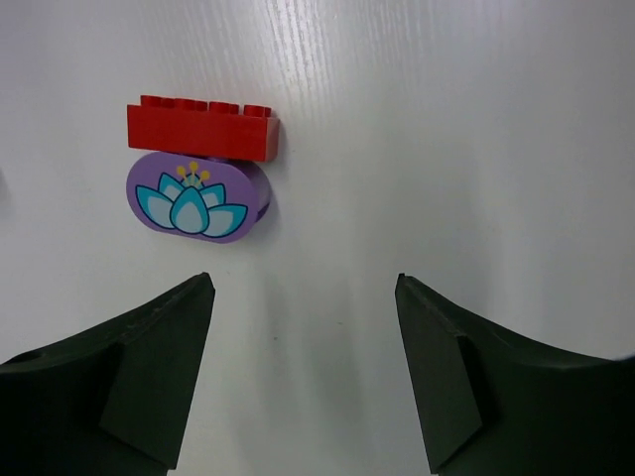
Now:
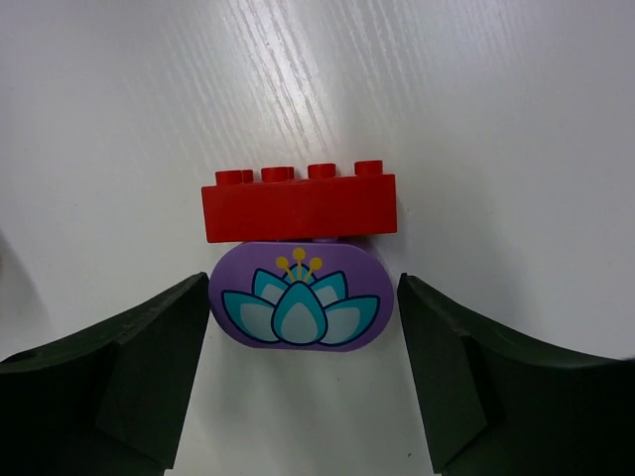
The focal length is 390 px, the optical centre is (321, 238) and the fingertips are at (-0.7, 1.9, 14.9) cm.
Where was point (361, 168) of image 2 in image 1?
[248, 110]
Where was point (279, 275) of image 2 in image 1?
[178, 179]
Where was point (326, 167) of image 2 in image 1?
[222, 105]
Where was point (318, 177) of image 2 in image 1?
[214, 111]
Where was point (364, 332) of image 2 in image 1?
[235, 231]
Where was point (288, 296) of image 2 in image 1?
[183, 196]
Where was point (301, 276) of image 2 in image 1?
[193, 182]
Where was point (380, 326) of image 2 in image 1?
[247, 228]
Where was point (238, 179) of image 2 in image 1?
[157, 103]
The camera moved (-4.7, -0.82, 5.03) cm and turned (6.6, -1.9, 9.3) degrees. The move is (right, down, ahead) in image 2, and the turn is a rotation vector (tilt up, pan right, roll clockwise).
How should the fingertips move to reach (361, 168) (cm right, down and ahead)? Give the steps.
In image 1: (248, 110)
Lens distortion: small
With the camera's turn undone = (248, 110) rotated by (-6.6, 1.9, -9.3) degrees = (248, 170)
Parallax in x = 248 - 361 = -113 px
Pixels from centre = 248 - 321 = -73 px
Depth = (focal length · move right - pixels from centre · move ahead) / parallax = (390 · (-4.7) - (-73) · 5.03) / (-113) = (-1833 - (-367.19)) / (-113) = -1465.81 / (-113) = 13.0 cm
Right of the camera = (x - centre x) · depth / focal length = (361 - 321) · 13.0 / 390 = 1.3 cm
Down from the camera = (y - centre y) · depth / focal length = (168 - 238) · 13.0 / 390 = -2.3 cm
From the fingertips = (right, down, depth) - fingertips = (1.3, -2.3, 13.0) - (-0.7, 1.9, 14.9) = (2.0, -4.2, -1.9) cm
Between the fingers? no
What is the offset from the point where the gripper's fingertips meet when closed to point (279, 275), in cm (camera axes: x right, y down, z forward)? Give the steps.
In image 1: (178, 179)
Lens distortion: small
With the camera's turn undone = (178, 179) rotated by (-6.6, 1.9, -9.3) degrees = (190, 247)
Parallax in x = 190 - 279 = -89 px
Pixels from centre = 190 - 321 = -131 px
Depth = (focal length · move right - pixels from centre · move ahead) / parallax = (390 · (-4.7) - (-131) · 5.03) / (-89) = (-1833 - (-658.93)) / (-89) = -1174.07 / (-89) = 13.2 cm
Right of the camera = (x - centre x) · depth / focal length = (279 - 321) · 13.2 / 390 = -1.4 cm
Down from the camera = (y - centre y) · depth / focal length = (275 - 238) · 13.2 / 390 = 1.3 cm
From the fingertips = (right, down, depth) - fingertips = (-1.4, 1.3, 13.2) - (-0.7, 1.9, 14.9) = (-0.7, -0.6, -1.7) cm
Between the fingers? maybe
